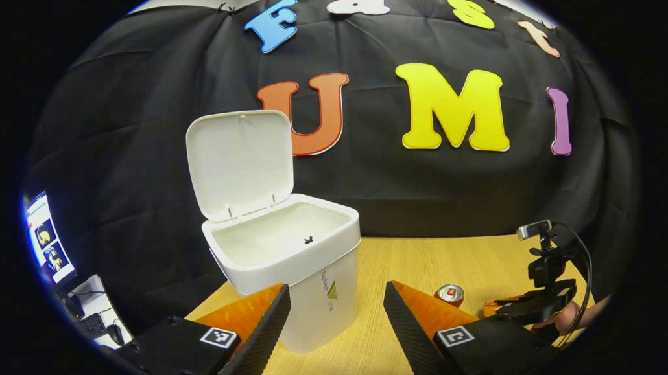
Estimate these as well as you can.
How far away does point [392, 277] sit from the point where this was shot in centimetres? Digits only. 50.4
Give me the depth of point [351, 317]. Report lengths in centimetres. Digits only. 34.6
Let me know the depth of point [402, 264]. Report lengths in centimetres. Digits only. 55.1
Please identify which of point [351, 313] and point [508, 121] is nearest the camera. point [351, 313]
